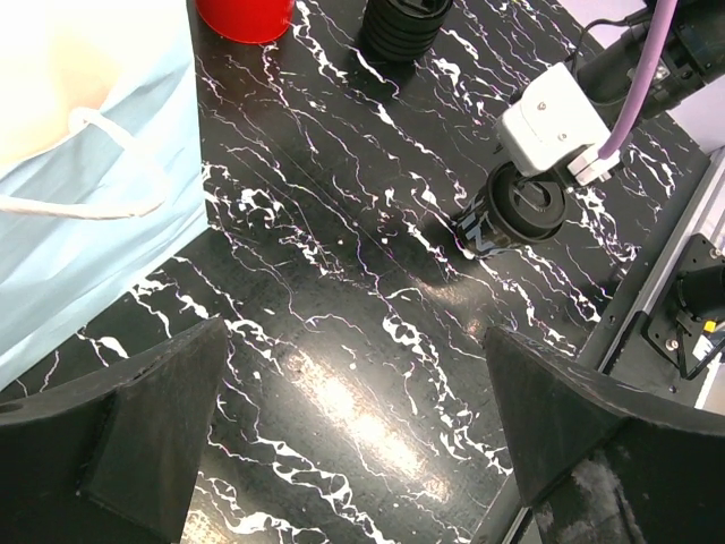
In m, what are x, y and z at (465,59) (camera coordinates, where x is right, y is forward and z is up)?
(0.133, 0.577, 0.285)

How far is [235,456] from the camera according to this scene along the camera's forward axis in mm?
378

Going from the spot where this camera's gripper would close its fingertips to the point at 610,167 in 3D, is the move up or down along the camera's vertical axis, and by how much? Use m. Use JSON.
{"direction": "up", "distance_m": 0.092}

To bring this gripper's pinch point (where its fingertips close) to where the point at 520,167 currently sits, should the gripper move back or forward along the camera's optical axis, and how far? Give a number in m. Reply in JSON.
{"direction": "forward", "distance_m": 0.122}

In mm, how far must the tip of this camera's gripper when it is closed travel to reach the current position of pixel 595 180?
235

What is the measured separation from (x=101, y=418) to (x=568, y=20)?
0.798 meters

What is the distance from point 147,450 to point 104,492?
1.5 centimetres

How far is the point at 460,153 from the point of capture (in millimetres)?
535

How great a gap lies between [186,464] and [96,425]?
4.5 centimetres

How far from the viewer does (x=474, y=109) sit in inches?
22.04

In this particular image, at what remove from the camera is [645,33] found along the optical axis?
0.270 meters

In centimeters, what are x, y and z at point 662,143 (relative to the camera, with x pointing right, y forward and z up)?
(44.7, 65.6, 19.9)

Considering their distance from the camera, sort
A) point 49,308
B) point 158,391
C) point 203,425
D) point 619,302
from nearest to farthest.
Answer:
point 158,391
point 203,425
point 49,308
point 619,302

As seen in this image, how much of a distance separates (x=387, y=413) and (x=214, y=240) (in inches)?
9.23

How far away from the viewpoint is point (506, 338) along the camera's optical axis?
0.433ft

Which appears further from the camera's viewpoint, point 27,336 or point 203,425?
point 27,336

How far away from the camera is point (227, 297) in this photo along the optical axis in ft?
1.344

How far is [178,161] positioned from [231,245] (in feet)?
0.529

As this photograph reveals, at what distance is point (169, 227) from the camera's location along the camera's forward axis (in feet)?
1.136

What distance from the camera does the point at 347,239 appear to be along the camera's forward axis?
461mm

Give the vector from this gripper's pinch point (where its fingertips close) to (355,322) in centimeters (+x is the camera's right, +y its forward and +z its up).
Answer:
(-0.7, 29.1, -2.7)

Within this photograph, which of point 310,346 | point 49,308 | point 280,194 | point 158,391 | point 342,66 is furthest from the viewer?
point 342,66

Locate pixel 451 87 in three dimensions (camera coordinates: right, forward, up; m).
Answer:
(0.111, 0.557, 0.238)

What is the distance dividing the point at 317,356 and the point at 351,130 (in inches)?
9.96

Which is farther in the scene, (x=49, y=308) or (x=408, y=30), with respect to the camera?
(x=408, y=30)

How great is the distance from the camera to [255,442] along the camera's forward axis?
38.5cm

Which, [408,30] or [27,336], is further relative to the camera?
[408,30]
